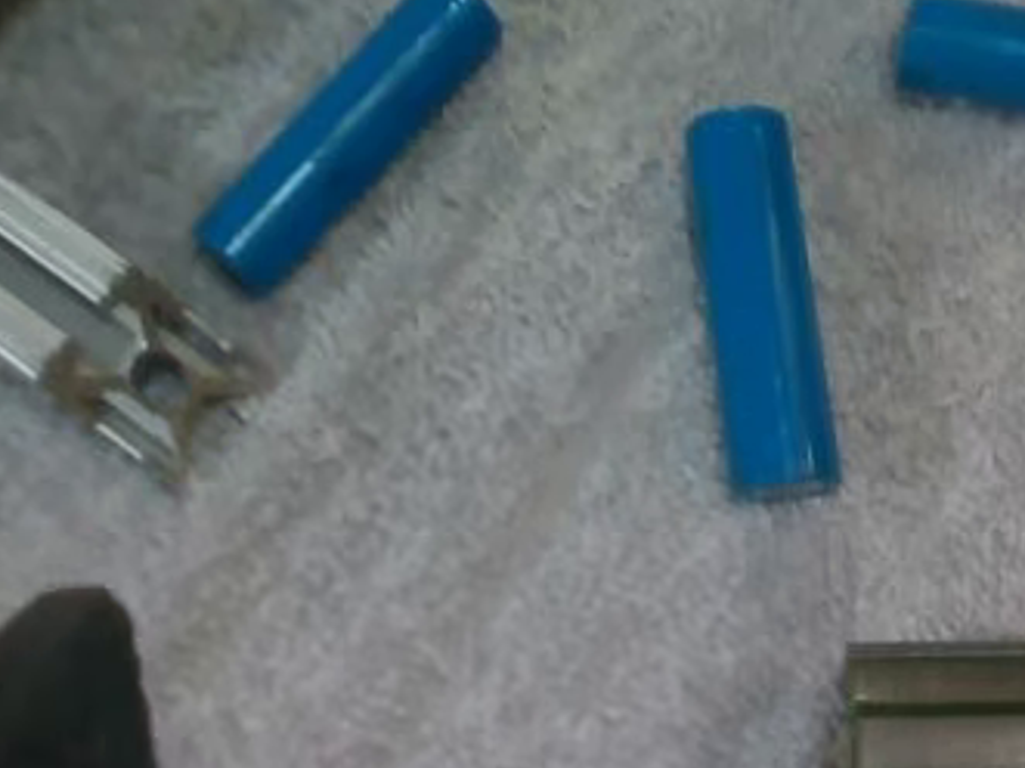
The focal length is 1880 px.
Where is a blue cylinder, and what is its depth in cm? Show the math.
Pixel: (438, 38)
Edge pixels: (314, 99), (387, 166)
Span in pixels = √((387 − 314)² + (166 − 99)²) = 99 px
True span ≈ 1.7 cm
Distance from the camera = focal length × true span ÷ span in pixels = 1880 × 1.7 ÷ 99 = 32.3 cm
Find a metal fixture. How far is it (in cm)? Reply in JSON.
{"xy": [989, 741], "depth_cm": 25.9}
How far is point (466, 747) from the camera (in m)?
0.298
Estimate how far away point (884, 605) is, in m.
0.301
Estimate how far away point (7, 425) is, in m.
0.327
